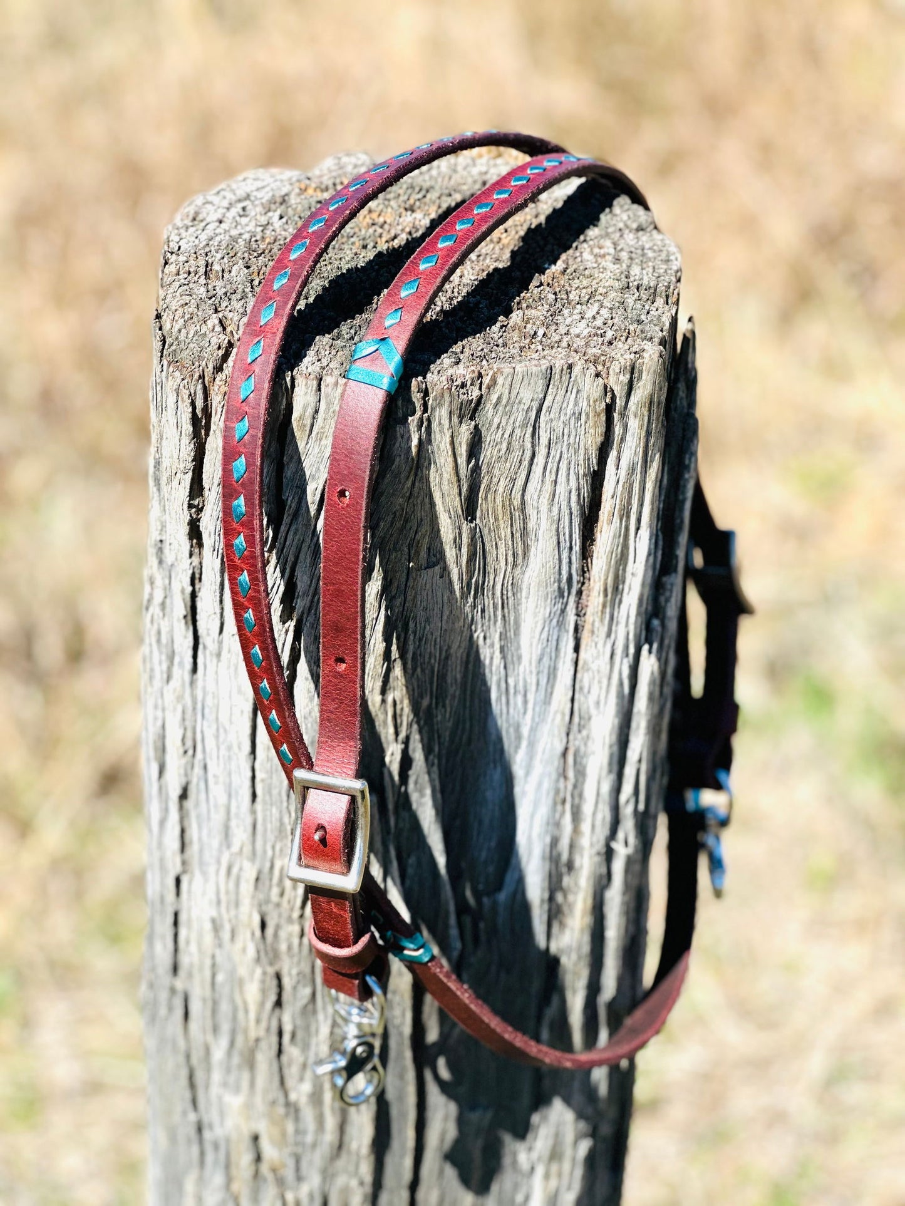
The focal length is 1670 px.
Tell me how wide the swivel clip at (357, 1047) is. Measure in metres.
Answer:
The swivel clip at (357, 1047): about 0.025 metres.
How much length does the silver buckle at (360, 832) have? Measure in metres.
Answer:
My estimate is 0.038 metres.
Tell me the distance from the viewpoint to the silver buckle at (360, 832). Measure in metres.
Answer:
Its depth is about 0.547 metres.
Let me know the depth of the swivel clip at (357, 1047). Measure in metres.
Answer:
The camera is 0.617 metres from the swivel clip at (357, 1047).
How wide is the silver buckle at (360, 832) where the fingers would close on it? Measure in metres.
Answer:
About 0.025 metres, judging by the image.
